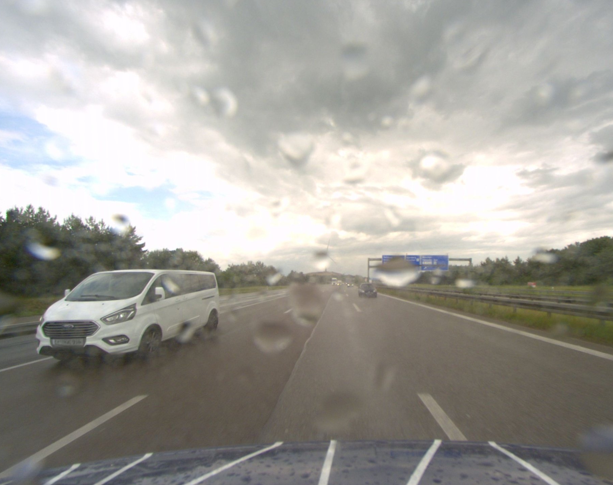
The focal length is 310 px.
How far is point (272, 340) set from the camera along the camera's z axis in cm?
890

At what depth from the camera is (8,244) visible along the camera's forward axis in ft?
90.7

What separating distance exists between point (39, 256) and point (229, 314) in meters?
23.0

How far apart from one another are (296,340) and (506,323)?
295 inches

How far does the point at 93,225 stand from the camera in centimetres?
4194

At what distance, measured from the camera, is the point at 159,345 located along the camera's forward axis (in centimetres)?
703

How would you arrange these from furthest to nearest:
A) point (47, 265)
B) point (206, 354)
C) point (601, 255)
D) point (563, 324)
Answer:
point (601, 255) → point (47, 265) → point (563, 324) → point (206, 354)

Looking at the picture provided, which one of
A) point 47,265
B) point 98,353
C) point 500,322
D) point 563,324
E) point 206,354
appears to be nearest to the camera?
point 98,353

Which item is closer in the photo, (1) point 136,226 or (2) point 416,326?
(2) point 416,326

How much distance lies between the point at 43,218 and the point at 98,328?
1461 inches

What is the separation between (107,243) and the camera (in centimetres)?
3656

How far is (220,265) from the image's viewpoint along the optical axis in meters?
71.0

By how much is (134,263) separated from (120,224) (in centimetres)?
613

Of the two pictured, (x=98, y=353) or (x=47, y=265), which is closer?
(x=98, y=353)

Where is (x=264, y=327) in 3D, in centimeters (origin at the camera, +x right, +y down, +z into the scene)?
(-158, 327, 1160)

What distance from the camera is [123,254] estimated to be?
3942cm

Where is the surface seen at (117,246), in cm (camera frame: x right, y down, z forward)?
(-2291, 85, 4035)

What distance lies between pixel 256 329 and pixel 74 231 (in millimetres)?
31918

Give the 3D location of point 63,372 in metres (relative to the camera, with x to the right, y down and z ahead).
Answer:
(-4.84, 2.63, 6.34)

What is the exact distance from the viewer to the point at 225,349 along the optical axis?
7.95 meters

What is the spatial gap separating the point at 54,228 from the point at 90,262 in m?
4.23

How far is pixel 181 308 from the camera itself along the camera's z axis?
26.6 ft

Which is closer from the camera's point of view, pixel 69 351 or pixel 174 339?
pixel 69 351
